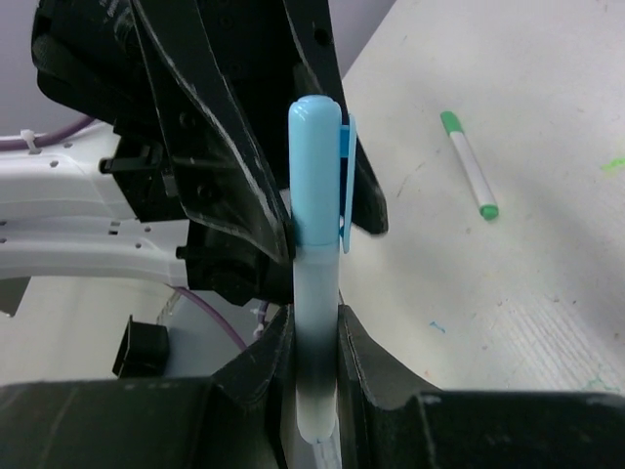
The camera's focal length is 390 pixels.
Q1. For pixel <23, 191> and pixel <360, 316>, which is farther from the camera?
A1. Pixel <360, 316>

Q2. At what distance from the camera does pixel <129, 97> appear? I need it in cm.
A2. 21.4 cm

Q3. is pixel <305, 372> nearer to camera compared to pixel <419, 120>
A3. Yep

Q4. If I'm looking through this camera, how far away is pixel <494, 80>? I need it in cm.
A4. 33.0 cm

